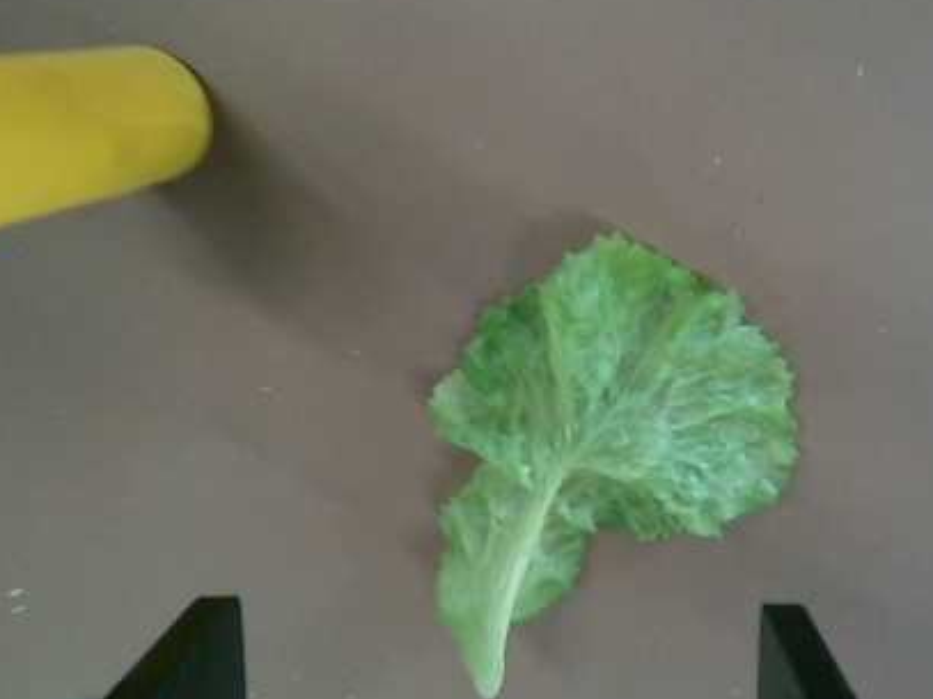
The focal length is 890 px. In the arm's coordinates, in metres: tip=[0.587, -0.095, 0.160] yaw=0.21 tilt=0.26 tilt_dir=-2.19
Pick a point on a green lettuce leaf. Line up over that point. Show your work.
Green lettuce leaf: at (615, 397)
Going straight down, the gripper lands at: (609, 361)
Gap right in the image ≈ 0.002 m
Gap up in the image ≈ -0.014 m
Image right, in the arm's axes = (cos(yaw), sin(yaw)) = (cos(0.21), sin(0.21)) = (0.978, 0.208)
Image up, in the arm's axes = (-sin(yaw), cos(yaw)) = (-0.208, 0.978)
Move = gap right × image right + gap up × image up = 0.002 × (0.978, 0.208) + (-0.014) × (-0.208, 0.978) = (0.005, -0.013) m
Target = tip + move = (0.587, -0.095) + (0.005, -0.013) = (0.592, -0.108) m
Length of the move = √(0.005² + (-0.013)²) = 0.014 m
Lined up before the move (within 0.02 m)? 0.014 < 0.02, so yes
